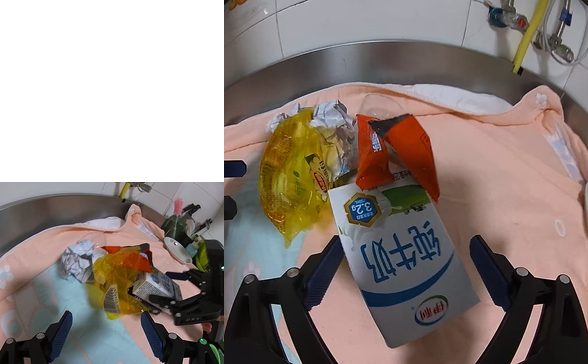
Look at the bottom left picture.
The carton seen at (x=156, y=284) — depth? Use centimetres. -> 18.8cm.
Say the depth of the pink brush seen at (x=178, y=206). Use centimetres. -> 45.8cm.
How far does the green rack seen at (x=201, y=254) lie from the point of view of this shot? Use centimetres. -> 45.9cm.
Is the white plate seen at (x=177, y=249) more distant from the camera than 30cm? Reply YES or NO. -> YES.
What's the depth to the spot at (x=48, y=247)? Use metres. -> 0.211m.
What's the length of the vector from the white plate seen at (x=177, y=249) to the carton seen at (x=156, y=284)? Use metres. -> 0.470m.
